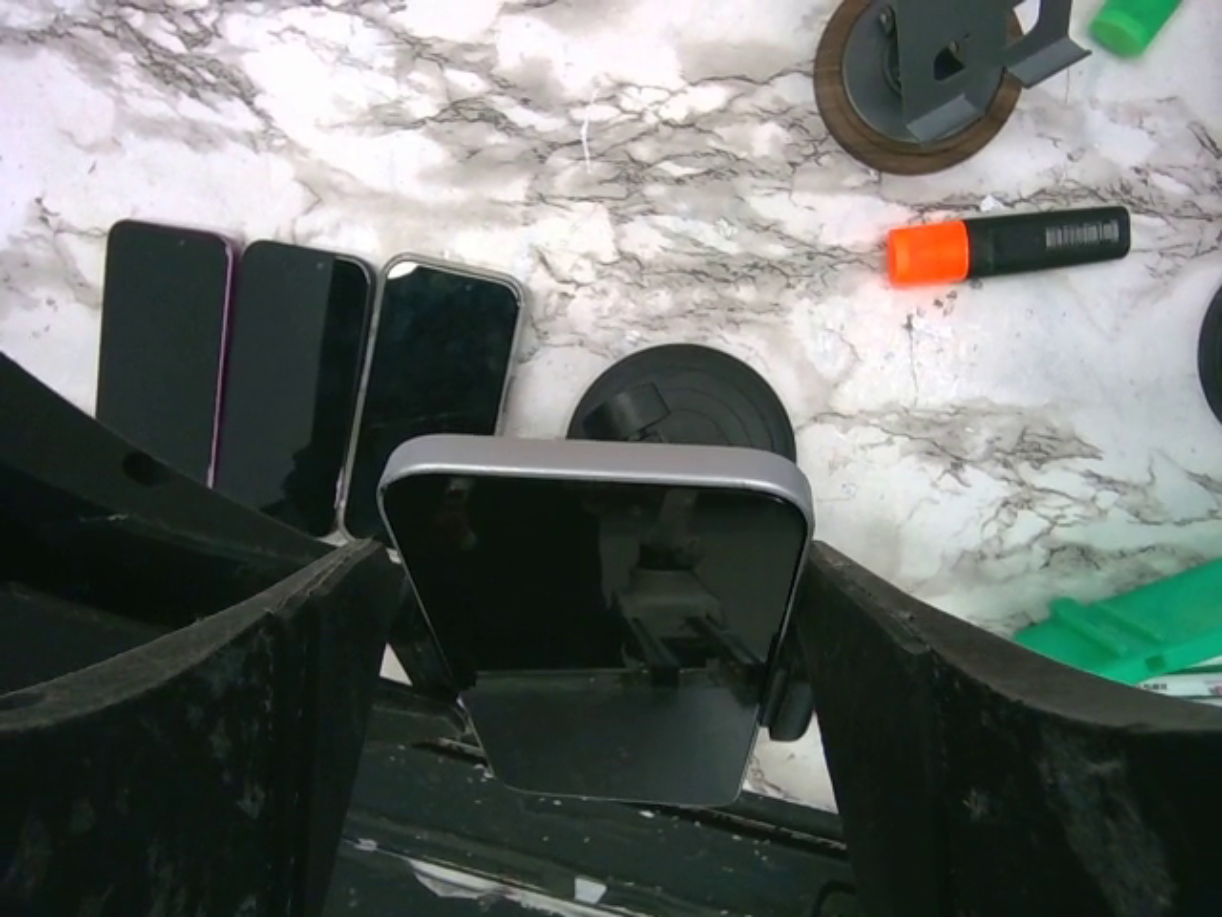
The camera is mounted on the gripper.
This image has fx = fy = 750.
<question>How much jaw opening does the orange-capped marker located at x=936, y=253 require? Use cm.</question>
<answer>2.5 centimeters</answer>
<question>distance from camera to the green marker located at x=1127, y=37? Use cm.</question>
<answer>32.5 centimeters</answer>
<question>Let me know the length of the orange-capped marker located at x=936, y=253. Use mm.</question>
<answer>108 millimeters</answer>
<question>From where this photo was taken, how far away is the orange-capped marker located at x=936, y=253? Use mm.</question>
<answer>337 millimeters</answer>
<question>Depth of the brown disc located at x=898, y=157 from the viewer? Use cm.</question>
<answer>34.6 centimeters</answer>
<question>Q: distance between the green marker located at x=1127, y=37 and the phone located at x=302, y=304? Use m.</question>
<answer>0.400 meters</answer>
